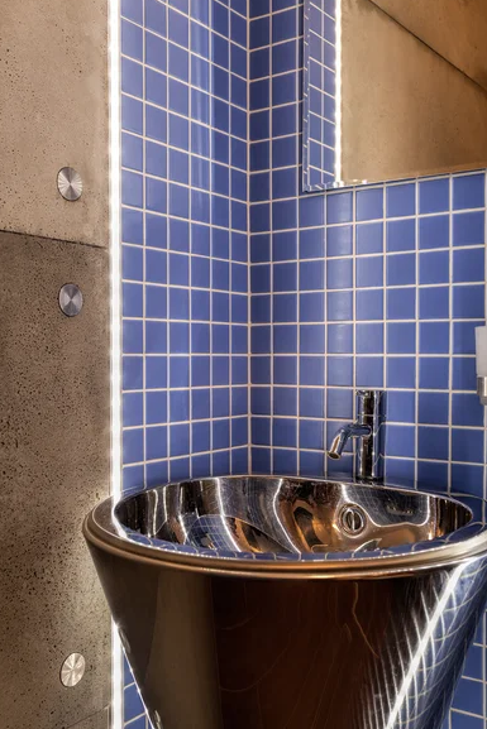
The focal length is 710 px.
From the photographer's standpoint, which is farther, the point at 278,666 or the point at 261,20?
the point at 261,20

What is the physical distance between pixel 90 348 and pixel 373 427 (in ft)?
1.86

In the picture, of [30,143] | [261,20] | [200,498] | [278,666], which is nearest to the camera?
[278,666]

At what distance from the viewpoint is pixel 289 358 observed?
1.60 meters

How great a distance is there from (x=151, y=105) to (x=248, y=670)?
1.04 metres

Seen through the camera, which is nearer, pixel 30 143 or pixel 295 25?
pixel 30 143

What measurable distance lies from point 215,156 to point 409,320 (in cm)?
56

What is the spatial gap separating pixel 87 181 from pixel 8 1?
11.6 inches

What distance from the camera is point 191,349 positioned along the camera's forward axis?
149 centimetres

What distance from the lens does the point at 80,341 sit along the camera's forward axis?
4.06 feet

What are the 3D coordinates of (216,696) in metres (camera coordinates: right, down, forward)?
(-0.03, 0.41, 0.87)

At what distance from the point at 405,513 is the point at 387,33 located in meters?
0.97

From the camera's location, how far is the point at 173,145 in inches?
56.9

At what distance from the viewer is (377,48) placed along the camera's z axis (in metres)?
1.48

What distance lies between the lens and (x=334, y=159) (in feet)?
5.00

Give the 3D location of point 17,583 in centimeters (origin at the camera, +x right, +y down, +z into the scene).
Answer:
(-36, 35, 112)

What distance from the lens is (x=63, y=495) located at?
1.21 meters

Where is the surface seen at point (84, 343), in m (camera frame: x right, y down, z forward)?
(-0.28, -0.04, 1.24)

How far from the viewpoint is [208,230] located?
1541 millimetres

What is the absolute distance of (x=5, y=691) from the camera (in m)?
1.10

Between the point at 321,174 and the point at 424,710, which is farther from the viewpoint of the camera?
the point at 321,174

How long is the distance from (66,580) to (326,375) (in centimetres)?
68

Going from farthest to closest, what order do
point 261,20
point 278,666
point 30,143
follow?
point 261,20 > point 30,143 > point 278,666
